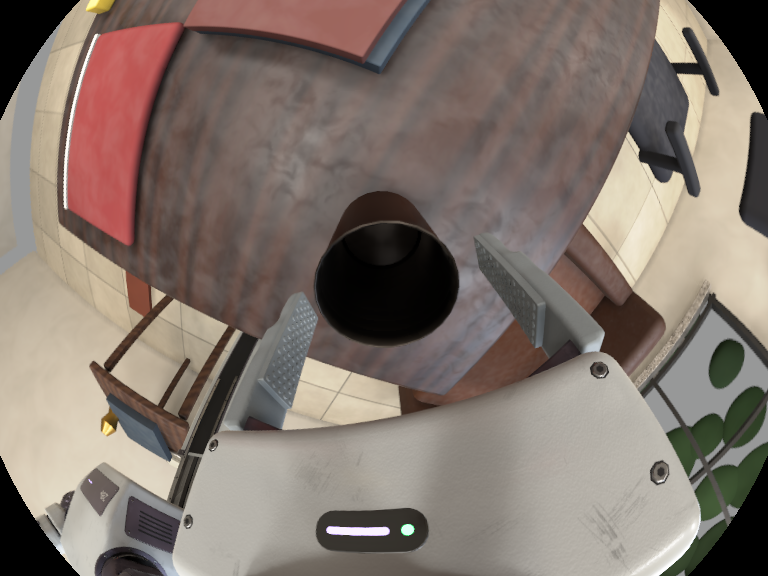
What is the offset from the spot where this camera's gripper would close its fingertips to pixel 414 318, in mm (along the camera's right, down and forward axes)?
(22, 30, 61)

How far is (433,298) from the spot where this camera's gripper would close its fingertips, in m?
0.070

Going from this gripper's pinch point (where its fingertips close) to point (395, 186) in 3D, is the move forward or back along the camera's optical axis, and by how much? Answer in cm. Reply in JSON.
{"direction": "forward", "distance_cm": 11.5}

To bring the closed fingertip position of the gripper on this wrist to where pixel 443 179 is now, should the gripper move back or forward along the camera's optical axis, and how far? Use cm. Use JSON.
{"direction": "forward", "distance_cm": 11.2}

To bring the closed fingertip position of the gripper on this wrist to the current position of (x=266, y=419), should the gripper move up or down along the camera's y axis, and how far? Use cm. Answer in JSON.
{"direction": "down", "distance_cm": 5.8}

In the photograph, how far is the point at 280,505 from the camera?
33 millimetres

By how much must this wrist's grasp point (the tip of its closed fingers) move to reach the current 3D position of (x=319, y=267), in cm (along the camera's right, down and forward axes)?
(-4.4, -0.8, 0.8)

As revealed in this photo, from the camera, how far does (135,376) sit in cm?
115.8

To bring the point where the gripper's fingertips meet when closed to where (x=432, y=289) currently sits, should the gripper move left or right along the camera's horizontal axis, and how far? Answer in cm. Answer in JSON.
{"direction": "right", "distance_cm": 3.8}

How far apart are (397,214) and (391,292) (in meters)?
0.107

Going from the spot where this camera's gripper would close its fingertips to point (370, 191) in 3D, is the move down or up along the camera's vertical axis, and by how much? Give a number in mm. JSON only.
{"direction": "up", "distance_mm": 101}

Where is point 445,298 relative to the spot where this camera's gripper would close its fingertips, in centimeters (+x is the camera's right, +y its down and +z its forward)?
(4.2, 1.2, 3.8)

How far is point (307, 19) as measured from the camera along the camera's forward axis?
4.87 inches

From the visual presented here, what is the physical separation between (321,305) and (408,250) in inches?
6.13

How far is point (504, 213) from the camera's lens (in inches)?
10.99

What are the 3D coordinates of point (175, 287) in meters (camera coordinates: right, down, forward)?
(-0.335, -0.001, 0.309)

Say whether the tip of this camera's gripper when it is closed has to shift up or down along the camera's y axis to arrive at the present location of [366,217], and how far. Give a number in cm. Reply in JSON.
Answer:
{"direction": "up", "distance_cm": 4.1}

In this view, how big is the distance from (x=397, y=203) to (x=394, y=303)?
92 mm

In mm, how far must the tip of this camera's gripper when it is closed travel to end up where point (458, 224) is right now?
179

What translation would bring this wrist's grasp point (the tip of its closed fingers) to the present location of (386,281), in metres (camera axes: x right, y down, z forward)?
(-0.001, -0.002, 0.129)
